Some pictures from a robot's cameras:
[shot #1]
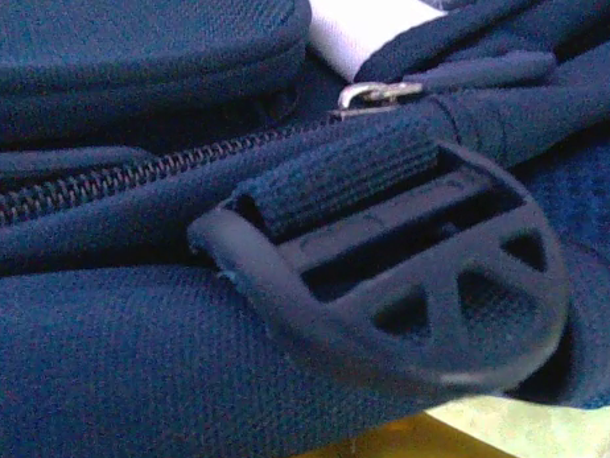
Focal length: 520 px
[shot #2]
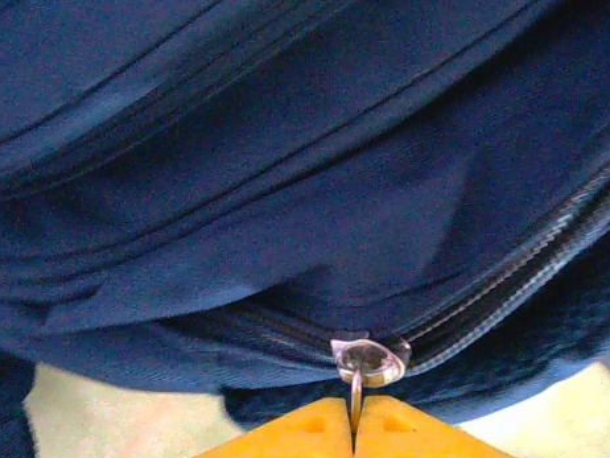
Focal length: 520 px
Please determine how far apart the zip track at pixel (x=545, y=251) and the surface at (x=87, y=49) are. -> 4.4 inches.
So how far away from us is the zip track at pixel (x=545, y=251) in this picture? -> 4.3 inches.
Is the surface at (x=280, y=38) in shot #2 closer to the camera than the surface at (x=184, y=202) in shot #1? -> Nope.
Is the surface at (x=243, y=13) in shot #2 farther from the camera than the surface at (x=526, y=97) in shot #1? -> Yep.
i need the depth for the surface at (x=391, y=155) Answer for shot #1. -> 2.5 inches.
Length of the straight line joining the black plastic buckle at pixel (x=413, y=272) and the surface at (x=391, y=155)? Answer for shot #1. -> 0.7 inches.
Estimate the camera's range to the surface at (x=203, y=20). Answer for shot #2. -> 4.7 inches.
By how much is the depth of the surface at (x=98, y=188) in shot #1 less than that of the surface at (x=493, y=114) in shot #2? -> 2.5 inches.
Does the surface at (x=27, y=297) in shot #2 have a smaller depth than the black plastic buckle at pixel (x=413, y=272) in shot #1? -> Nope.
